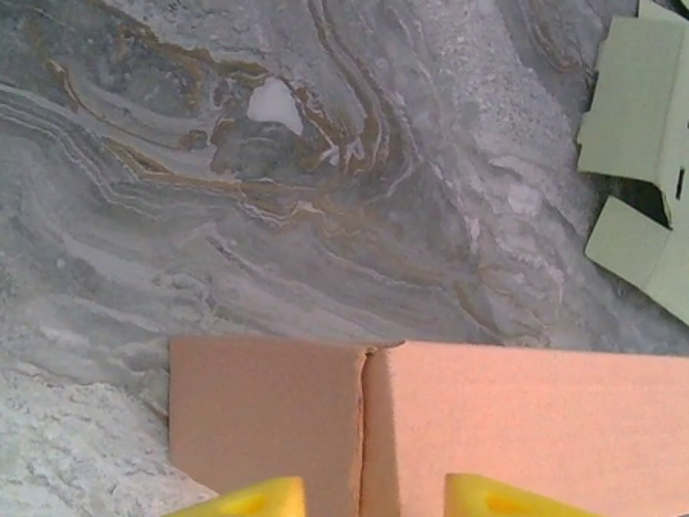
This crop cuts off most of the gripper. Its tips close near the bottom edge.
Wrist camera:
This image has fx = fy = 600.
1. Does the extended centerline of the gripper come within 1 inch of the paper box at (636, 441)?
nope
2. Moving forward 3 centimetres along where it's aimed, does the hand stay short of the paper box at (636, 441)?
yep
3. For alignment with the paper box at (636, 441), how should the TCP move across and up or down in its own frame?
6.5 centimetres right / 2.7 centimetres down
